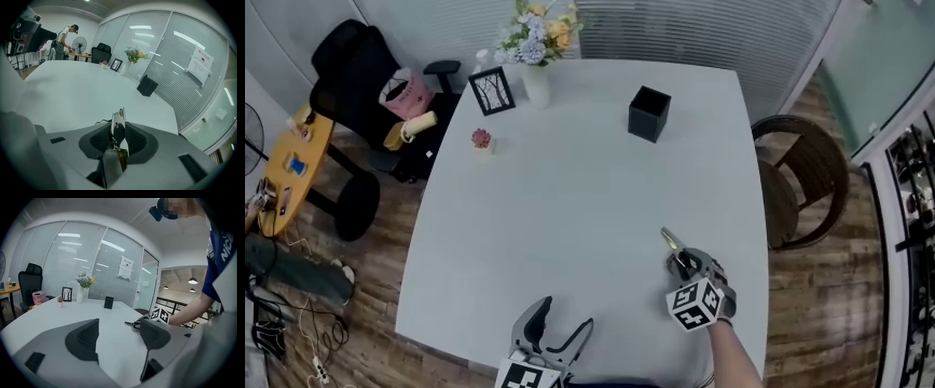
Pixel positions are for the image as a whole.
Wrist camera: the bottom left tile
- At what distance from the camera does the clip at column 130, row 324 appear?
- 35.8 centimeters
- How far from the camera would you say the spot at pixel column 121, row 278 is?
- 119.2 centimeters
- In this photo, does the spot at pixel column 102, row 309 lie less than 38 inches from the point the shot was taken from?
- yes
